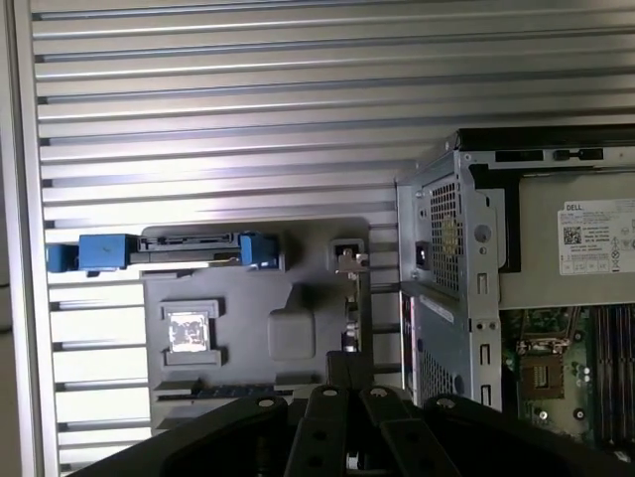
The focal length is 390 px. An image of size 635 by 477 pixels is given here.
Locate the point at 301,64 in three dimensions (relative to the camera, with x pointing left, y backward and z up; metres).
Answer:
(0.016, -0.376, 0.172)

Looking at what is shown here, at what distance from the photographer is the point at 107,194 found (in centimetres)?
37.8

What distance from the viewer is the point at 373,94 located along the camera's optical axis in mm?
376

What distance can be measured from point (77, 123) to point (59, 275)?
0.15 meters

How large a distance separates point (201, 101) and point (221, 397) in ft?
0.92

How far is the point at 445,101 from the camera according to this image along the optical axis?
0.38 meters

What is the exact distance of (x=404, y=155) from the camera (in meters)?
0.38

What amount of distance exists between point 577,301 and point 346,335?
0.16 meters

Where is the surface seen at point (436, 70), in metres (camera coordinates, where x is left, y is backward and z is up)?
(-0.114, -0.375, 0.166)

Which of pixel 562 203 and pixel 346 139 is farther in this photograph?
pixel 346 139

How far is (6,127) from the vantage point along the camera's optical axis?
0.38m

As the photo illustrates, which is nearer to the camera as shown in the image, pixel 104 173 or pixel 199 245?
pixel 199 245

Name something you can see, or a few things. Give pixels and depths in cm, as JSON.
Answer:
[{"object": "grey holder", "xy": [299, 262], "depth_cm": 37.2}]

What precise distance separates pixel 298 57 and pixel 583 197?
0.28 m

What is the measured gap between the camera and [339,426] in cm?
9.2

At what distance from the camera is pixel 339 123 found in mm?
377

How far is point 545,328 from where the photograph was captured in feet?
1.21

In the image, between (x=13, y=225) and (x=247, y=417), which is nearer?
(x=247, y=417)
